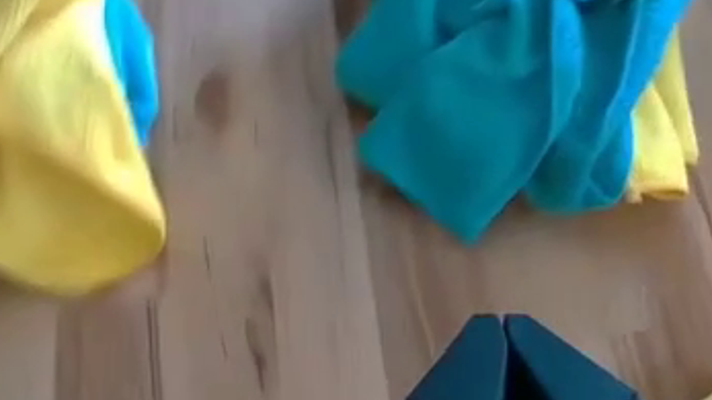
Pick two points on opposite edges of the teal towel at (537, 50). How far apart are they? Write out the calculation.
Actual span ~ 15.7 cm
Edges: (341, 50), (663, 50)
Apparent span = 663 - 341 = 322 px
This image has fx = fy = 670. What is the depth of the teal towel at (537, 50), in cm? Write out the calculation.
Distance = focal length * actual span / apparent span = 670 * 15.7 / 322 = 32.7 cm
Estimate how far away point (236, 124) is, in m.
0.327
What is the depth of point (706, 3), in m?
0.414
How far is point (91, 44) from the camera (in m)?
0.274
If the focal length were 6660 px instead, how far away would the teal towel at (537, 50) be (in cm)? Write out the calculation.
Distance = focal length * actual span / apparent span = 6660 * 15.7 / 322 = 324.7 cm
